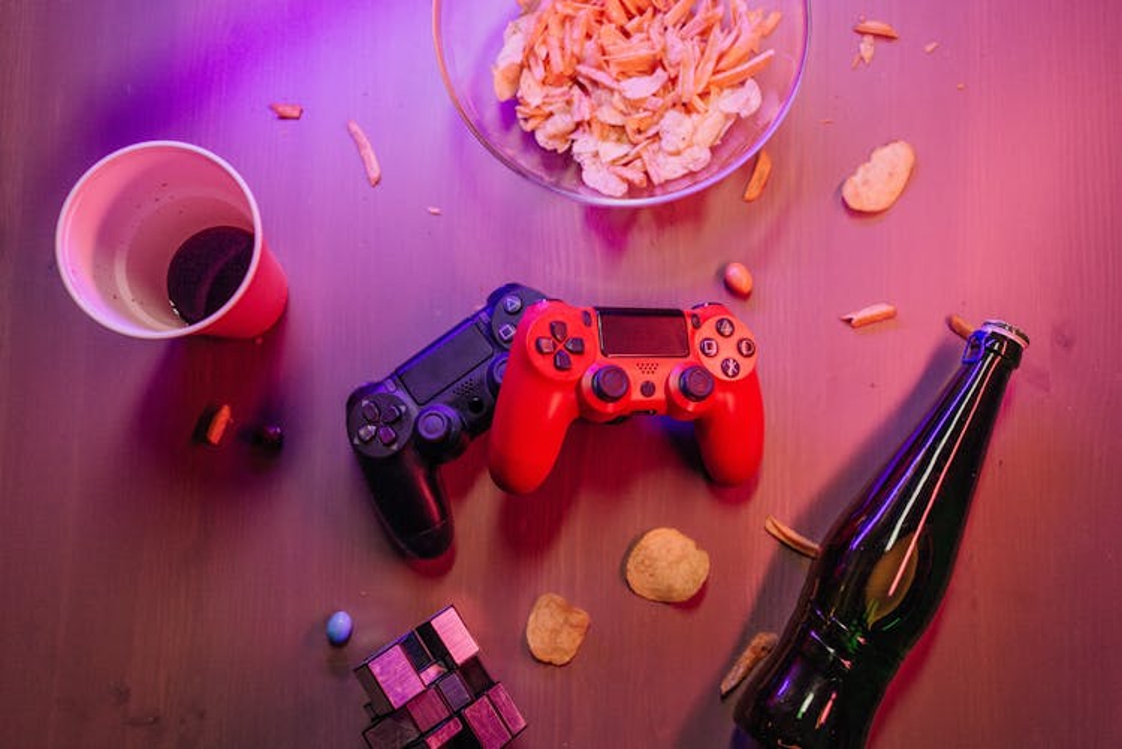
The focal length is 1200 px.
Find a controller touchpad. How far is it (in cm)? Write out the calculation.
Pixel: (445, 362)
Edge pixels: (406, 389), (483, 337)
Size in pixels = sqrt((483 - 406)^2 + (389 - 337)^2) = 93 px
True size: about 5.3 cm
Depth = focal length * true size / size in pixels = 1200 * 5.3 / 93 = 68.4 cm
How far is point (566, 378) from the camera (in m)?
0.65
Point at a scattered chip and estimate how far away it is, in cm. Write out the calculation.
Pixel: (666, 565)
Edge pixels: (627, 562), (708, 570)
Size in pixels = sqrt((708 - 627)^2 + (570 - 562)^2) = 81 px
True size: about 4.8 cm
Depth = focal length * true size / size in pixels = 1200 * 4.8 / 81 = 71.1 cm
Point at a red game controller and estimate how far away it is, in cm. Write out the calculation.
Pixel: (627, 386)
Edge pixels: (501, 392), (756, 377)
Size in pixels = sqrt((756 - 501)^2 + (392 - 377)^2) = 255 px
True size: about 14.0 cm
Depth = focal length * true size / size in pixels = 1200 * 14.0 / 255 = 65.9 cm
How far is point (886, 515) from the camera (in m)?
0.69
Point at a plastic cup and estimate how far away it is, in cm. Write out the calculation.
Pixel: (148, 236)
Edge pixels: (68, 198), (286, 296)
Size in pixels = sqrt((286 - 68)^2 + (296 - 198)^2) = 239 px
True size: about 13.2 cm
Depth = focal length * true size / size in pixels = 1200 * 13.2 / 239 = 66.3 cm
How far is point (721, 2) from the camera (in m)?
0.71
